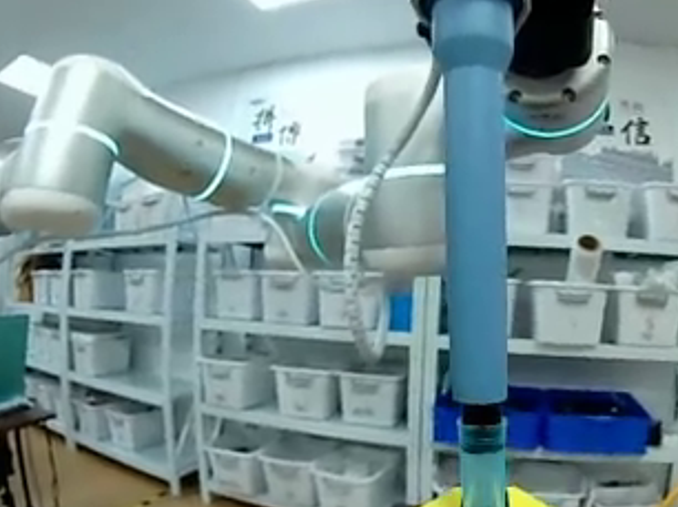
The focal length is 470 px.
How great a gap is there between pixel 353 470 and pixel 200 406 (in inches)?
33.46

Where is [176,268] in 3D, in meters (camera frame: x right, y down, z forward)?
(-0.994, 0.061, 2.713)

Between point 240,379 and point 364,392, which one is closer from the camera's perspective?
point 364,392

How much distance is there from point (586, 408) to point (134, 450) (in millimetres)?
2599

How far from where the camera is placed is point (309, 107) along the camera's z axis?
2.837m

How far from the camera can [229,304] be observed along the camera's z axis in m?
2.282

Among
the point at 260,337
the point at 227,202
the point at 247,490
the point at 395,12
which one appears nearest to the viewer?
the point at 227,202

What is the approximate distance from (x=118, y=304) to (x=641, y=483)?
320.3 cm

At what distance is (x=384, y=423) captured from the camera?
1897 mm

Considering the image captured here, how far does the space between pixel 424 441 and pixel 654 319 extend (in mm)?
1039

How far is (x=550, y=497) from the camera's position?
5.052 ft

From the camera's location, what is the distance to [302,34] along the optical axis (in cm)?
267.8

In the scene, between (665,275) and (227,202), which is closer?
(227,202)

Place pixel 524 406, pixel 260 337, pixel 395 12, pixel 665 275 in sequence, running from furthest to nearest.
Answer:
pixel 260 337 > pixel 395 12 > pixel 524 406 > pixel 665 275

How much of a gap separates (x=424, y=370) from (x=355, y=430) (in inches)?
15.98

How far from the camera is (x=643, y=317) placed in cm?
144.5

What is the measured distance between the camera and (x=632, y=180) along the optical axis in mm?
1975

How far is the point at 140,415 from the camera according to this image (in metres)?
2.650

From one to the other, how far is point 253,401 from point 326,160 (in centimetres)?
138.3

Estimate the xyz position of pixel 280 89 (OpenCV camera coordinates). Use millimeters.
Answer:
(-439, -1069, 2960)

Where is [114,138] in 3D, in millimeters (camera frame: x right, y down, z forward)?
(-261, -133, 475)

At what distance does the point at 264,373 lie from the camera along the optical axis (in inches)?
90.97

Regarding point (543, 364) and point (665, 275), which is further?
point (543, 364)
